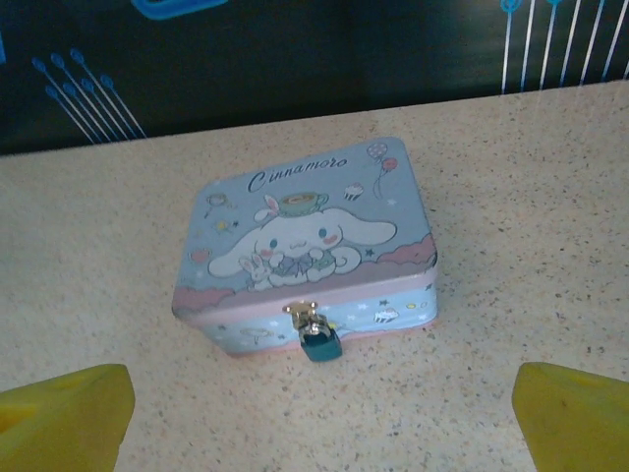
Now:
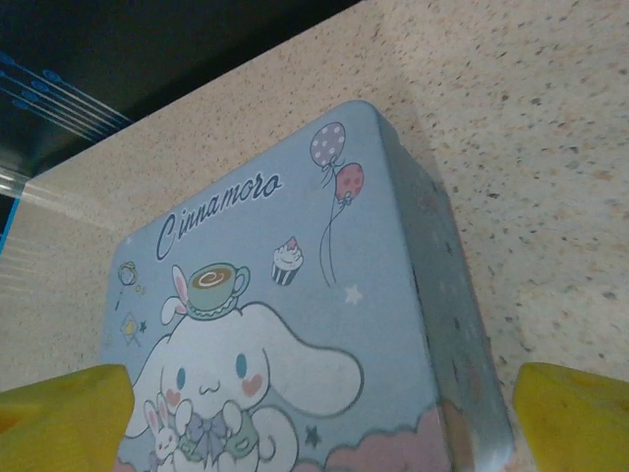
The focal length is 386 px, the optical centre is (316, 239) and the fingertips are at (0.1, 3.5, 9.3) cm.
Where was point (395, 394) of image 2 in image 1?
[412, 232]
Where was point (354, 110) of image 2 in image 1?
[391, 140]
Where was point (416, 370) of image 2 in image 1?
[421, 224]
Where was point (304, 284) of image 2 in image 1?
[364, 199]
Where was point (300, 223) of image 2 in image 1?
[361, 177]
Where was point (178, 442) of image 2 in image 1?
[272, 271]
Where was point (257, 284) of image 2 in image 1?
[333, 200]
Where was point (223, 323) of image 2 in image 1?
[308, 217]
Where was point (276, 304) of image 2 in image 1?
[347, 207]
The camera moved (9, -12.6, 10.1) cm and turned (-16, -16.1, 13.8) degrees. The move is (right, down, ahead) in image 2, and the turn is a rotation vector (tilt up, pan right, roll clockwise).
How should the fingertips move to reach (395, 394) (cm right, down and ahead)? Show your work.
Match in image 1: (412, 232)
Lens distortion: small
With the camera's turn undone = (412, 232) rotated by (16, 16.1, -13.8) degrees = (529, 71)
Shift in y = 71 − 394 = -323 px
Pixels from centre = 71 − 239 = -168 px
Depth = (focal length × move down − pixels from centre × move ahead) ÷ shift = (386 × (-12.6) − (-168) × 10.1) ÷ (-323) = (-4863.6 − (-1696.8)) ÷ (-323) = -3166.8 ÷ (-323) = 9.8 cm
Right of the camera = (x − centre x) × depth ÷ focal length = (395 − 316) × 9.8 ÷ 386 = 2.0 cm
Down from the camera = (y − centre y) × depth ÷ focal length = (394 − 239) × 9.8 ÷ 386 = 3.9 cm
From the fingertips = (right, down, depth) − fingertips = (2.0, 3.9, 9.8) − (0.1, 3.5, 9.3) = (1.9, 0.4, 0.5) cm
Between the fingers? yes
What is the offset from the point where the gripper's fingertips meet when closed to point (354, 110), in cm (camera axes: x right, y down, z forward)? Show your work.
Match in image 1: (391, 140)
Lens distortion: small
With the camera's turn undone = (391, 140) rotated by (16, 16.1, -13.8) degrees = (484, -40)
Shift in y = -40 − 110 = -150 px
Pixels from centre = -40 − 239 = -279 px
Depth = (focal length × move down − pixels from centre × move ahead) ÷ shift = (386 × (-12.6) − (-279) × 10.1) ÷ (-150) = (-4863.6 − (-2817.9)) ÷ (-150) = -2045.7 ÷ (-150) = 13.6 cm
Right of the camera = (x − centre x) × depth ÷ focal length = (354 − 316) × 13.6 ÷ 386 = 1.3 cm
Down from the camera = (y − centre y) × depth ÷ focal length = (110 − 239) × 13.6 ÷ 386 = -4.5 cm
From the fingertips = (right, down, depth) − fingertips = (1.3, -4.5, 13.6) − (0.1, 3.5, 9.3) = (1.2, -8.0, 4.3) cm
Between the fingers? no
